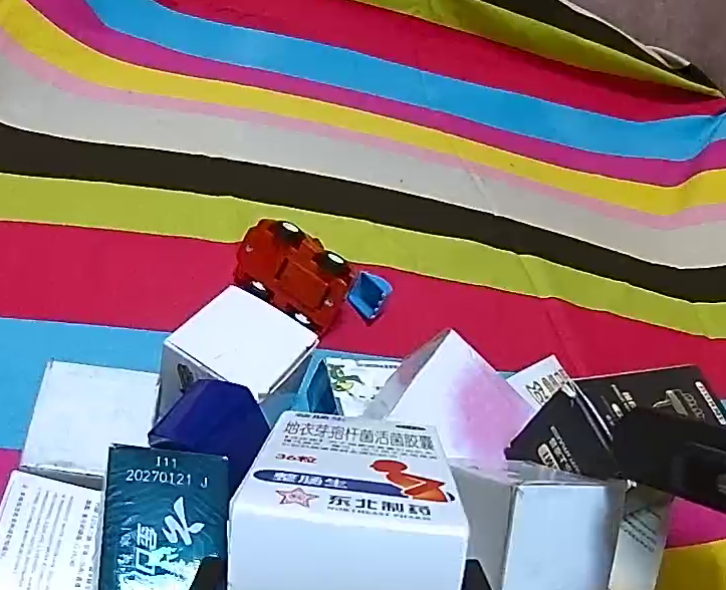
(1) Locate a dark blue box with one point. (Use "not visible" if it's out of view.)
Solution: (213,420)
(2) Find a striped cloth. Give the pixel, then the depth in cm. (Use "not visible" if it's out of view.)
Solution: (47,200), 28 cm
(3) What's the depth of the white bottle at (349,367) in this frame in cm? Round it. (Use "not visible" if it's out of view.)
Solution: not visible
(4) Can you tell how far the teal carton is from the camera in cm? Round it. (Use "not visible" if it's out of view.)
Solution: approximately 12 cm
